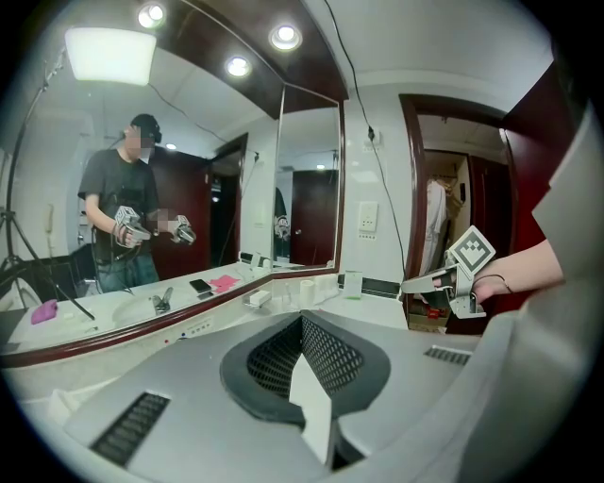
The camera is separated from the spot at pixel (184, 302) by 20.4 inches.
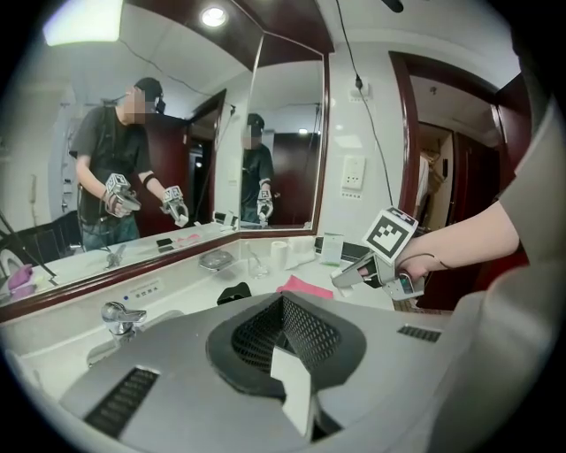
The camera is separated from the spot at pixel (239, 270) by 19.3 inches.
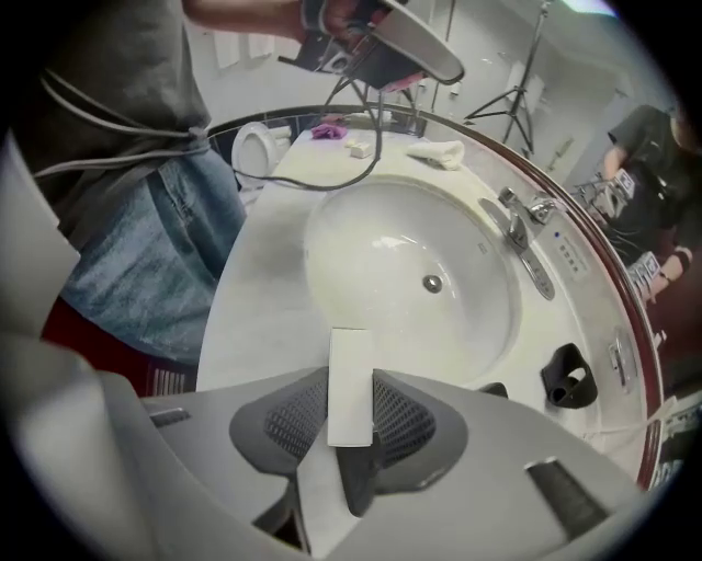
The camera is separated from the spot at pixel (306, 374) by 3.9 inches.
